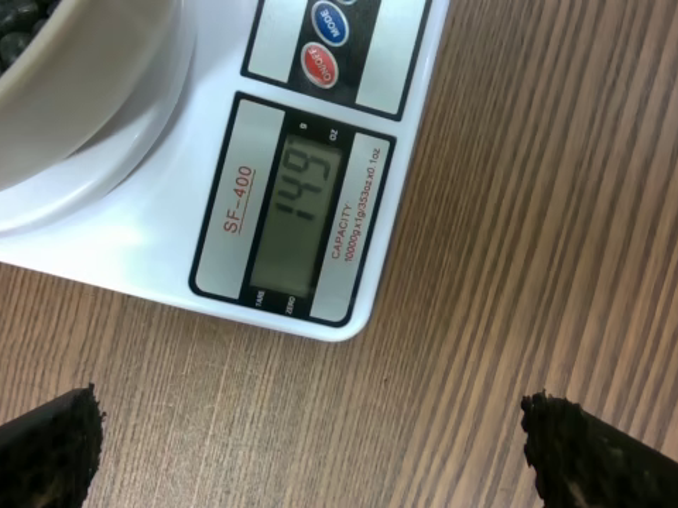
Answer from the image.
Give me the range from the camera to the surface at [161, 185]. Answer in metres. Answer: 0.147
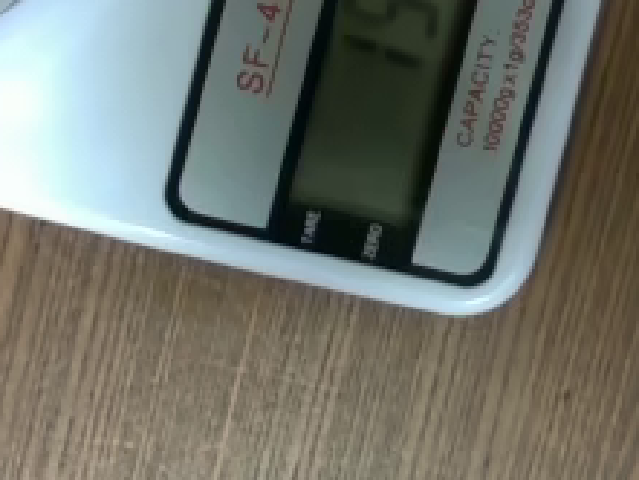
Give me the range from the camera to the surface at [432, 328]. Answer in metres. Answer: 0.176
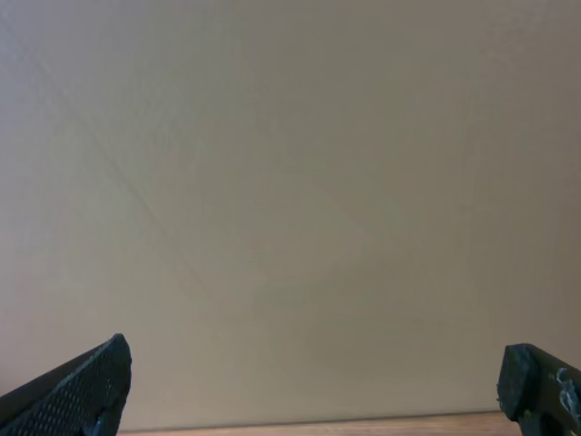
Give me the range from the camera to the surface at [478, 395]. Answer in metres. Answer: 0.451
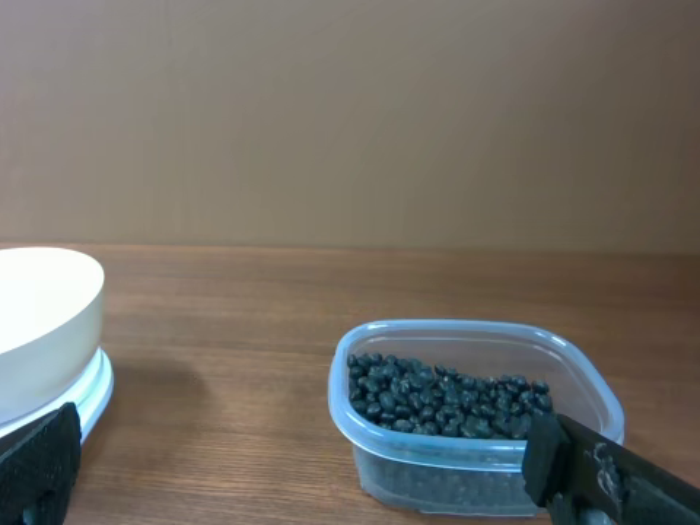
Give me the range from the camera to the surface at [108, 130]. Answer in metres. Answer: 0.579
